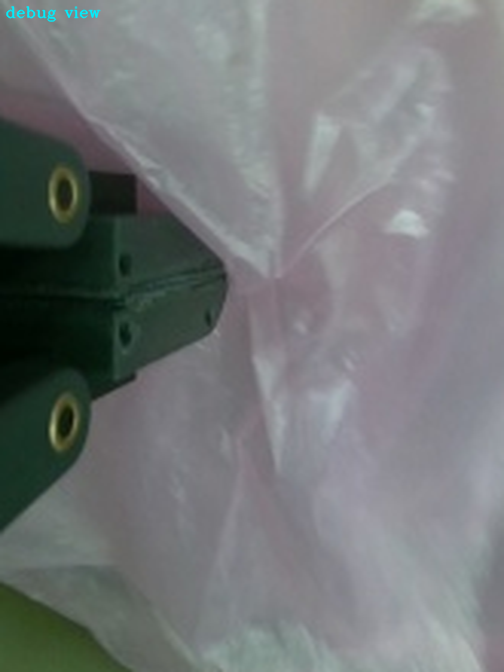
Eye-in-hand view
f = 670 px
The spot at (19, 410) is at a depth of 67 mm.
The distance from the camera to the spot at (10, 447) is 66 mm.
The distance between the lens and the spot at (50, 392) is 71 mm.
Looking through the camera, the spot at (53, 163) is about 69 mm away.
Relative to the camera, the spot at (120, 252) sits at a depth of 82 mm.
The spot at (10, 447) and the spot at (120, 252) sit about 27 mm from each other.
